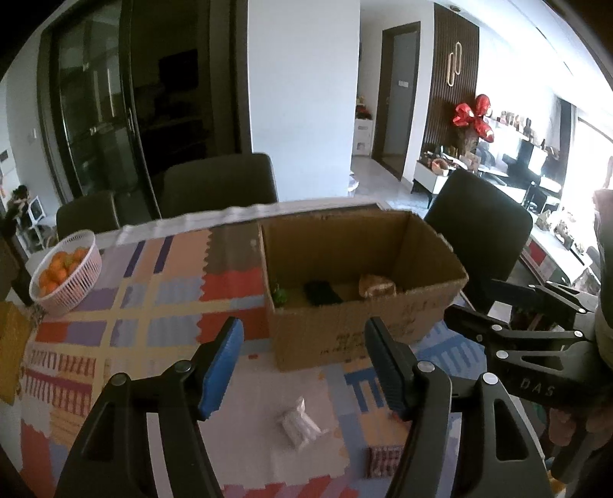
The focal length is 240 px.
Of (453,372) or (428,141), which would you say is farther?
(428,141)

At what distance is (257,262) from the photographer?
46.3cm

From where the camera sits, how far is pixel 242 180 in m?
0.69

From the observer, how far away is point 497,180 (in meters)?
2.14

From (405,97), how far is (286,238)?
10.438 feet

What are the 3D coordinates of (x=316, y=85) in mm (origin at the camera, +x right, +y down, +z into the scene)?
(70, -944, 1011)

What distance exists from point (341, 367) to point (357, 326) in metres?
0.11

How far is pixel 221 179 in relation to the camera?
675 millimetres

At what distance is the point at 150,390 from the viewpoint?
0.205 ft

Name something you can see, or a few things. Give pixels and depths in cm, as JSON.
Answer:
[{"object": "biscuit packet", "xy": [375, 285], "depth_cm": 34.4}, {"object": "open cardboard box", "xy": [356, 337], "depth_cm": 25.5}, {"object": "dark pack", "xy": [322, 293], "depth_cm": 37.2}, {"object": "green candy pack", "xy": [281, 295], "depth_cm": 35.8}, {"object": "white packet", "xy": [299, 423], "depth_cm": 22.3}]

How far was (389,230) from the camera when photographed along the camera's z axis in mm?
342

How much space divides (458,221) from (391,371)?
79.4 cm

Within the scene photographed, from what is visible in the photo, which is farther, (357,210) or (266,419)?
(357,210)

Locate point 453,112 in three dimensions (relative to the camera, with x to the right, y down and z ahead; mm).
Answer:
(1613, -1593, 1771)

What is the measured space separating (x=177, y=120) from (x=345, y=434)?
1.69m

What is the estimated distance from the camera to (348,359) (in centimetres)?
30.4

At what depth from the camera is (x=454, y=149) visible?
6.564ft
